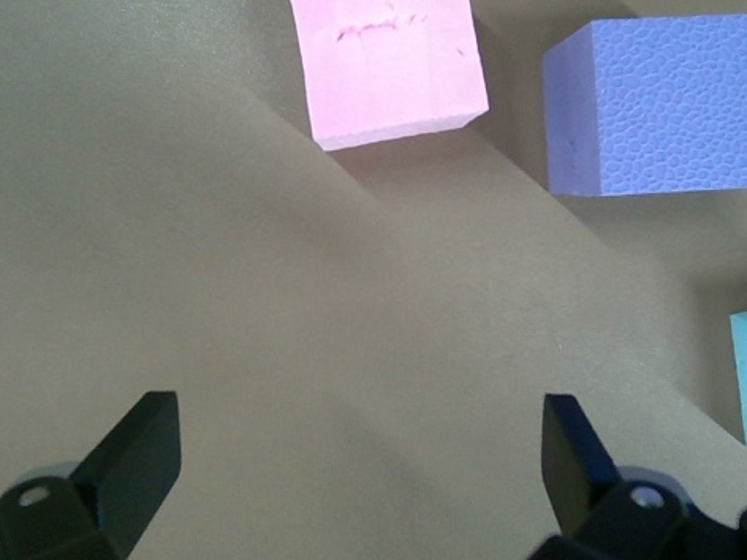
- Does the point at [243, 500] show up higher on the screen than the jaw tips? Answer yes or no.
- No.
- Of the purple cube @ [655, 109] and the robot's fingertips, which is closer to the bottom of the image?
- The robot's fingertips.
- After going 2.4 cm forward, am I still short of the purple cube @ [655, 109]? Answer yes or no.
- Yes.
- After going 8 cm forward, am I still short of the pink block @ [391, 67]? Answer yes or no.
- No.
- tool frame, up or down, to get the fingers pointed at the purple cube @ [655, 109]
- Up.
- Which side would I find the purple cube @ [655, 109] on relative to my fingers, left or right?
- Right.
